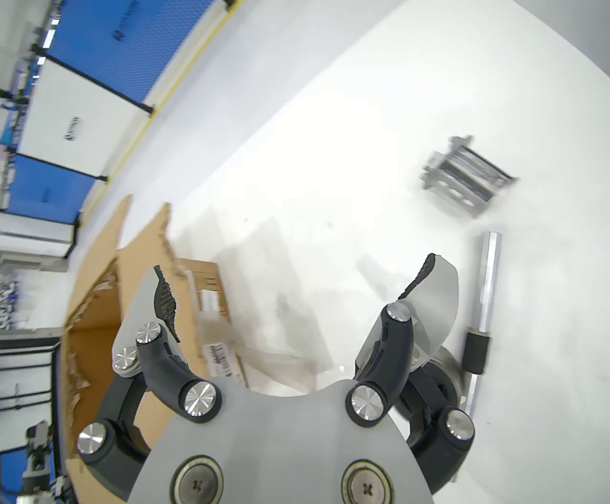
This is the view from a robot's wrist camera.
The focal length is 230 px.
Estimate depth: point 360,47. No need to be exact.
12 in

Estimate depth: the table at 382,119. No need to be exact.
11 in

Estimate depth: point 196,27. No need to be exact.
77 in

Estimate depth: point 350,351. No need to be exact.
10 in

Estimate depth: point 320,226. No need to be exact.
12 in

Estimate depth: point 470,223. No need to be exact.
8 in

